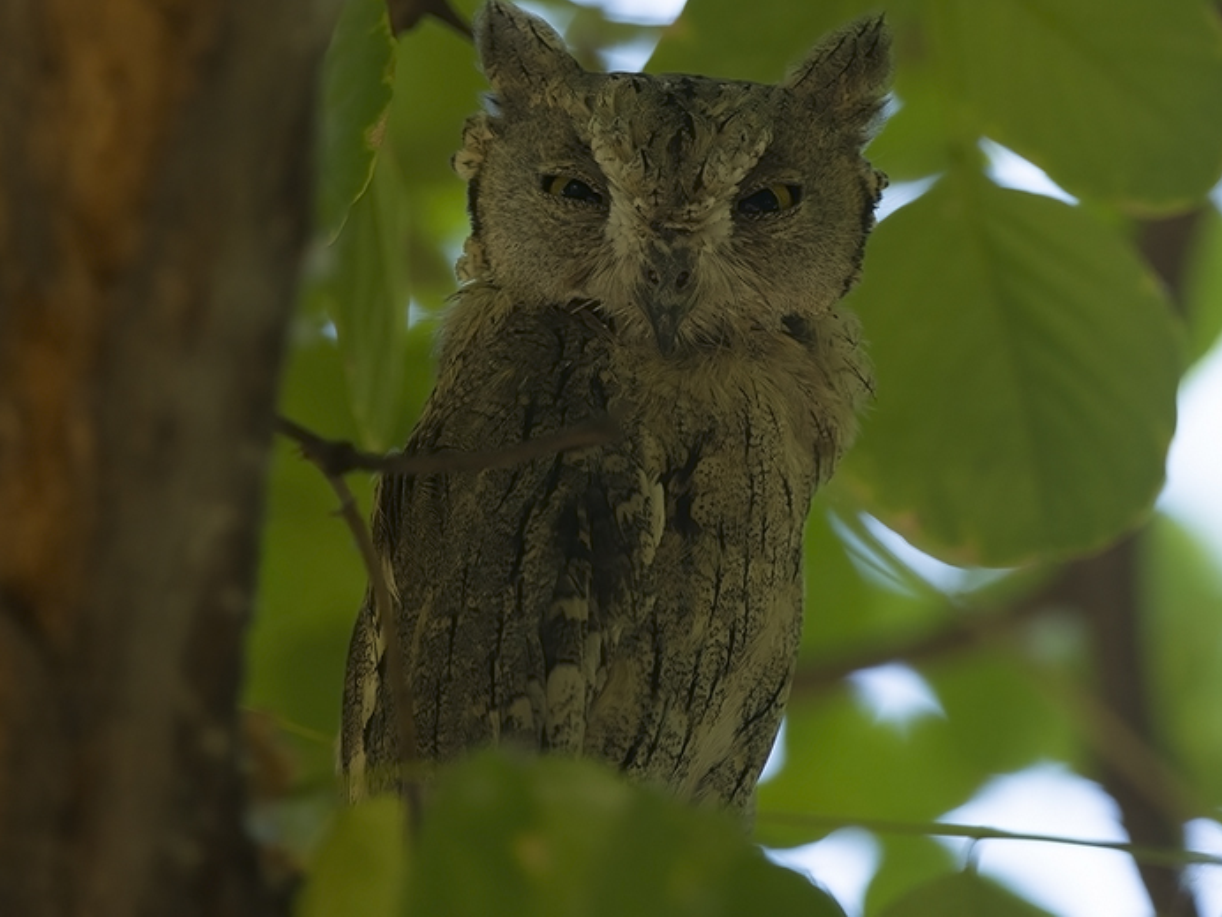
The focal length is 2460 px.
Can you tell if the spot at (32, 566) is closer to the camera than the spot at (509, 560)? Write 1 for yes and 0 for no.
1
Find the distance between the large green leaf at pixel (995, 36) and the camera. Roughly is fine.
Estimated at 384 mm.
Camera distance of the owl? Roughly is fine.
That's 376 mm.
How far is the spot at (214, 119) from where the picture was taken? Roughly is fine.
237 mm from the camera.
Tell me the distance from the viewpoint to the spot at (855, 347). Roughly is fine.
398 mm, roughly.
